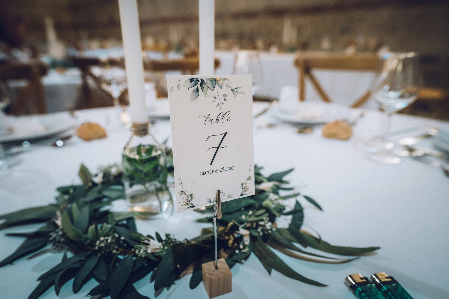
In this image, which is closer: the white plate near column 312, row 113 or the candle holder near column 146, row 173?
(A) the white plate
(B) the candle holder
B
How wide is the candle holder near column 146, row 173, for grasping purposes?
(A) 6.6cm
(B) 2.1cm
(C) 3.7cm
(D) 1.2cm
A
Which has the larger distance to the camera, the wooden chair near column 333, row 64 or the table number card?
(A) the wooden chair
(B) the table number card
A
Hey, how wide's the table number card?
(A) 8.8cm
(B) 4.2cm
A
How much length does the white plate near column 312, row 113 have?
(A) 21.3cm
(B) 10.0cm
A
